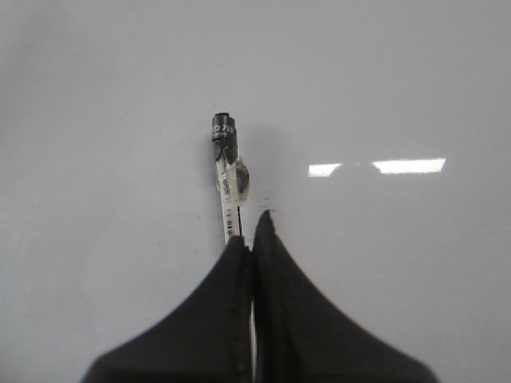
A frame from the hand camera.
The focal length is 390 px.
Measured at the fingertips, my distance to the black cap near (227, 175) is 21.4cm.
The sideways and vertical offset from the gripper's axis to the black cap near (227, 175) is 2.1cm to the left and 4.3cm down.
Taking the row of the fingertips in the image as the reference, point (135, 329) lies below it.
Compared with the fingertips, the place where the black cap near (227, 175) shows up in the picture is higher.
